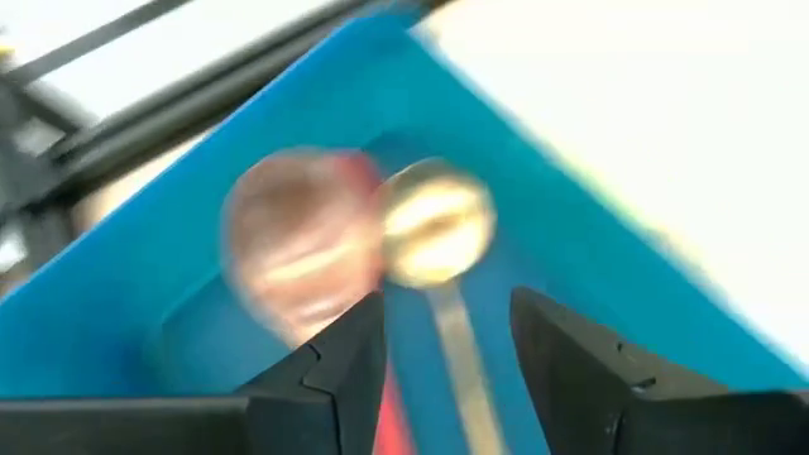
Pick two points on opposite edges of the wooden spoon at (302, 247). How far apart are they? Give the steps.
Actual size ≈ 6.0 cm
Edge pixels: (227, 249), (380, 245)
Size in pixels = sqrt((380 - 227)^2 + (249 - 245)^2) = 153 px
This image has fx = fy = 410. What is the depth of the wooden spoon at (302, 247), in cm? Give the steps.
Distance from the camera = focal length * actual size / size in pixels = 410 * 6.0 / 153 = 16.1 cm
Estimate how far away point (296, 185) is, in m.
0.16
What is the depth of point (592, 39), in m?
0.22
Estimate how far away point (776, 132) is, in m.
0.20
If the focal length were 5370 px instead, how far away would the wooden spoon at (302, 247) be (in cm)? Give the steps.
Distance from the camera = focal length * actual size / size in pixels = 5370 * 6.0 / 153 = 210.6 cm
